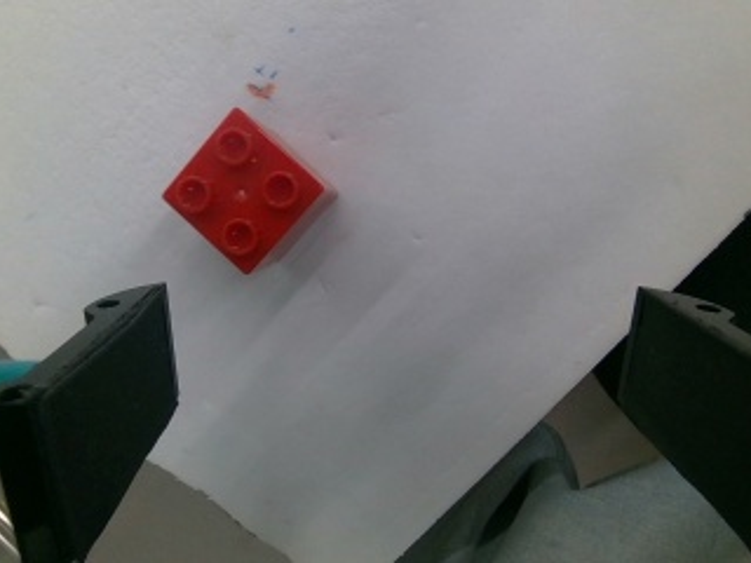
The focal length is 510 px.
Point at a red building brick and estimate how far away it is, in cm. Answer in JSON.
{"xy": [247, 188], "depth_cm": 12.8}
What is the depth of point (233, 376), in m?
0.166
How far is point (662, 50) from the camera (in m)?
0.145
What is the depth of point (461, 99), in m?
0.152
